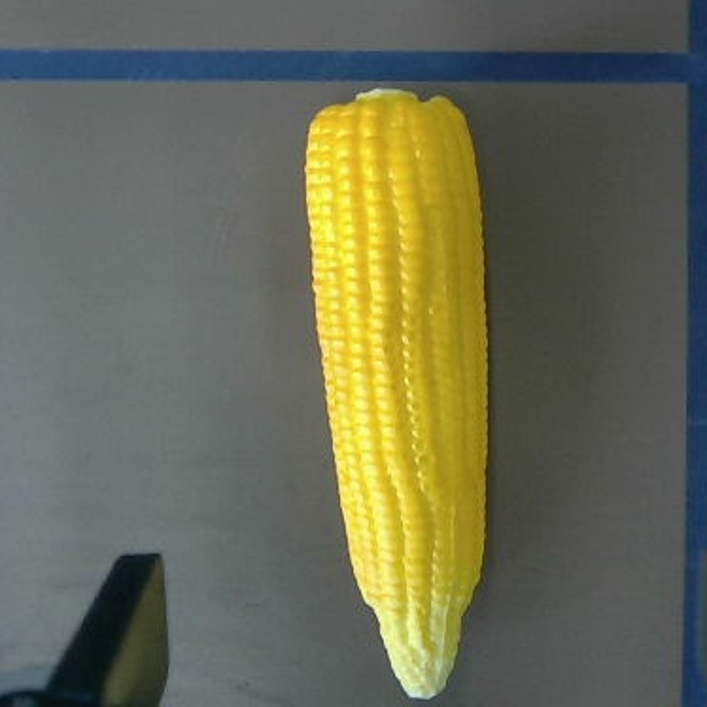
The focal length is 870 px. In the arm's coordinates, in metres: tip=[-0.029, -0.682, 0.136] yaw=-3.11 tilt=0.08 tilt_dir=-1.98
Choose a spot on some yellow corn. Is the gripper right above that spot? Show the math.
Yellow corn: at (392, 176)
Spot straight below the gripper: (391, 452)
Gap right in the image ≈ 0.001 m
Gap up in the image ≈ 0.077 m
Image right, in the arm's axes = (cos(yaw), sin(yaw)) = (cos(-3.11), sin(-3.11)) = (-1.000, -0.032)
Image up, in the arm's axes = (-sin(yaw), cos(yaw)) = (0.032, -1.000)
Move = gap right × image right + gap up × image up = 0.001 × (-1.000, -0.032) + 0.077 × (0.032, -1.000) = (0.001, -0.077) m
Goal = tip + move = (-0.029, -0.682) + (0.001, -0.077) = (-0.028, -0.759) m
Distance to move = √(0.001² + (-0.077)²) = 0.077 m
Lined up (within 0.02 m)? 0.077 ≥ 0.02, so no
